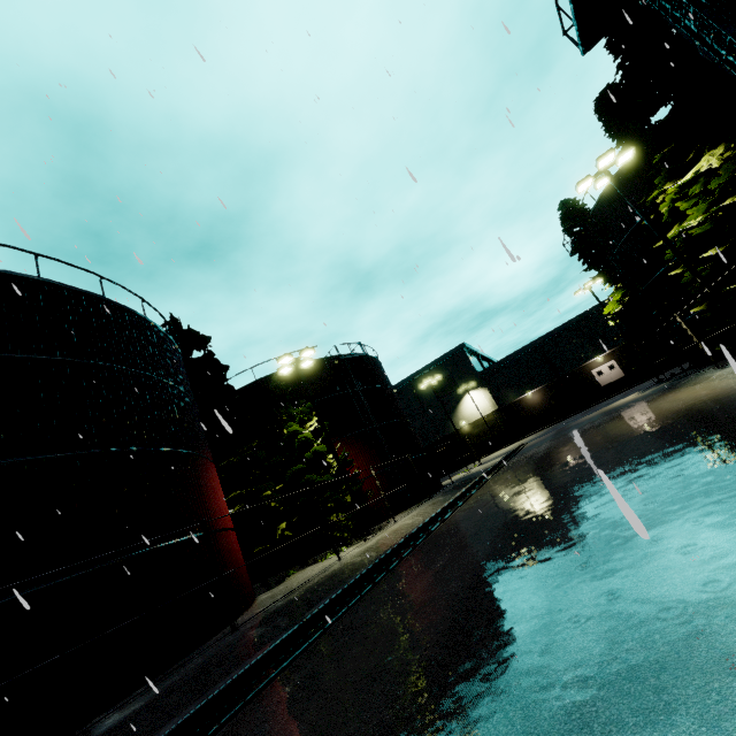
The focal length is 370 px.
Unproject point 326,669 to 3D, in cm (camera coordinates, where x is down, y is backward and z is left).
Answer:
(395, -481, 55)

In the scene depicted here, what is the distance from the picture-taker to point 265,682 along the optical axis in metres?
5.23

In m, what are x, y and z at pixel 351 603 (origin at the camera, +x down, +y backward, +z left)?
(4.66, -7.30, 0.33)

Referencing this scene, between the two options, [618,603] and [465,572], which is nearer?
[618,603]

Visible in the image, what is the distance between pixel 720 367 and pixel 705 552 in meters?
20.2

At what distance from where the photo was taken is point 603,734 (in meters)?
2.05

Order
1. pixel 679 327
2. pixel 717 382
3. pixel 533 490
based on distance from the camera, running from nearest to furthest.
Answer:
pixel 533 490 < pixel 717 382 < pixel 679 327

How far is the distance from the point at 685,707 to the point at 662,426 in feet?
35.6

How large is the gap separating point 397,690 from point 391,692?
6 centimetres

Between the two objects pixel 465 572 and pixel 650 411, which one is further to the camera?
pixel 650 411

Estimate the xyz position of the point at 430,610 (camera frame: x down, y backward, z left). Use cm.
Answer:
(337, -512, -87)

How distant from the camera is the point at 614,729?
2045mm

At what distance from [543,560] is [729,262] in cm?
1926

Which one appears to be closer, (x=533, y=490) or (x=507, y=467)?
(x=533, y=490)

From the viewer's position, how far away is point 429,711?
9.75 ft

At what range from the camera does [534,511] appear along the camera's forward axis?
7.88m

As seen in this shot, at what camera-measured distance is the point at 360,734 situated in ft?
10.2

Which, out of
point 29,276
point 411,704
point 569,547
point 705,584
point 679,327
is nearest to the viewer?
point 705,584

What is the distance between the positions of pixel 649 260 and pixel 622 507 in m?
28.2

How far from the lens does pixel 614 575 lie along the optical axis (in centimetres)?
367

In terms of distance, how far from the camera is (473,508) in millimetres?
12195

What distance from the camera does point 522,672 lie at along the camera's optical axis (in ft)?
9.50

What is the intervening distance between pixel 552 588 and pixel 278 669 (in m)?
4.20
